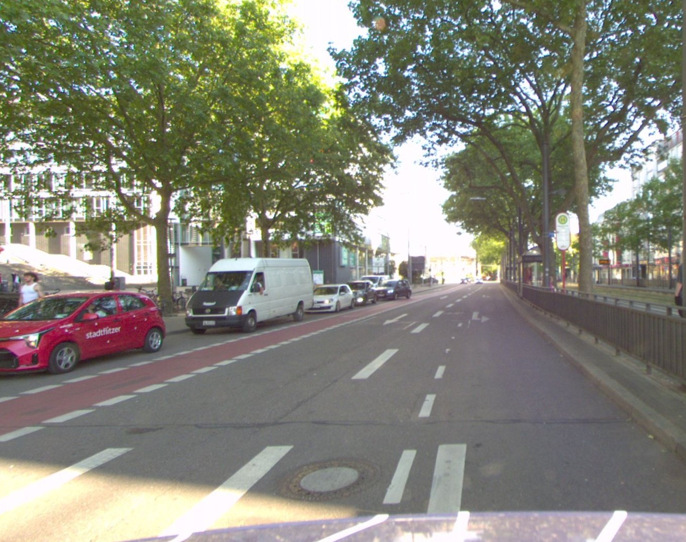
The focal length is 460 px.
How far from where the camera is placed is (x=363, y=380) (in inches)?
309

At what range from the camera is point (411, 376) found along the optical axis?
7803 millimetres

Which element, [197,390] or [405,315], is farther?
[405,315]

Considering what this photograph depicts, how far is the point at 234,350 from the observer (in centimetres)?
1283

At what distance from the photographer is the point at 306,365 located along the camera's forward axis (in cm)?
988

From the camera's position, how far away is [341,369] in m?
8.99

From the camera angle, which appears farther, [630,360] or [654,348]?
[630,360]

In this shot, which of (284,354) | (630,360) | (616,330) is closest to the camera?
(630,360)

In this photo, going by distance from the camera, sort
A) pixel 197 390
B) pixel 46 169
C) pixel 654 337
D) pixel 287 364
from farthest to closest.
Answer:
pixel 46 169 > pixel 287 364 > pixel 197 390 > pixel 654 337

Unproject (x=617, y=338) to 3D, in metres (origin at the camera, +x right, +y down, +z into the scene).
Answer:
(4.38, 1.08, 6.56)

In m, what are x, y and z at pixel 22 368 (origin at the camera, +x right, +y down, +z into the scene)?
(-5.13, 1.66, 9.45)

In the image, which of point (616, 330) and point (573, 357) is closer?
point (616, 330)

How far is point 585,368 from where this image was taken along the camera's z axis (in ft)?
21.9

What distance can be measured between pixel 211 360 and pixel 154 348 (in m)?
1.82

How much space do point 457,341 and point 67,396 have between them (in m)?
7.68

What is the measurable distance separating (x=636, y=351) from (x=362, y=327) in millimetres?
11442

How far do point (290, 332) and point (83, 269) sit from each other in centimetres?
5742

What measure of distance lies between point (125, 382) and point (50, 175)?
2101 centimetres

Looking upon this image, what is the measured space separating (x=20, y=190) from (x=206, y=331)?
55.6 feet

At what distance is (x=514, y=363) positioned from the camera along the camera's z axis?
27.1ft

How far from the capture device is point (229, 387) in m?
8.30

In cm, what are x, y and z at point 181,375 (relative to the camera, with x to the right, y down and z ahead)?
(-279, 195, 959)

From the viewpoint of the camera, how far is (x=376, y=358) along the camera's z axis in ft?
32.8
